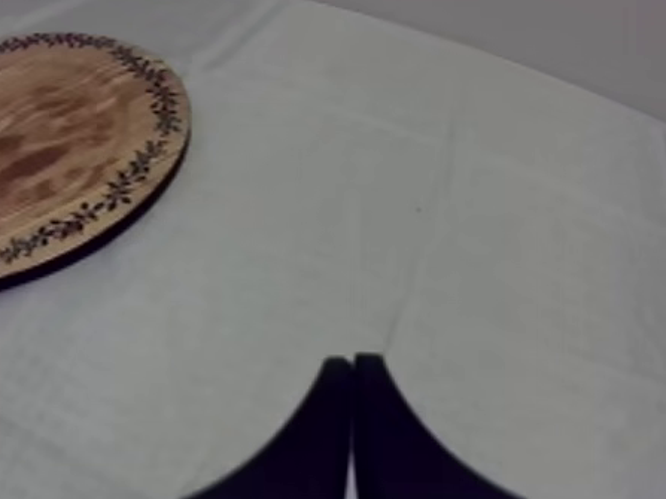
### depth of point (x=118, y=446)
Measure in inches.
I'd estimate 10 inches.

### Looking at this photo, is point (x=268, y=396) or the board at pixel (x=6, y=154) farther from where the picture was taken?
That would be the board at pixel (x=6, y=154).

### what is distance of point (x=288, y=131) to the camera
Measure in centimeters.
Close to 43 centimeters.

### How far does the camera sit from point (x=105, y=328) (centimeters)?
Maybe 29 centimeters.

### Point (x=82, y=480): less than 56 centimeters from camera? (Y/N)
Y

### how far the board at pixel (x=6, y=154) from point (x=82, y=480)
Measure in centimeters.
Roughly 24 centimeters in a straight line.

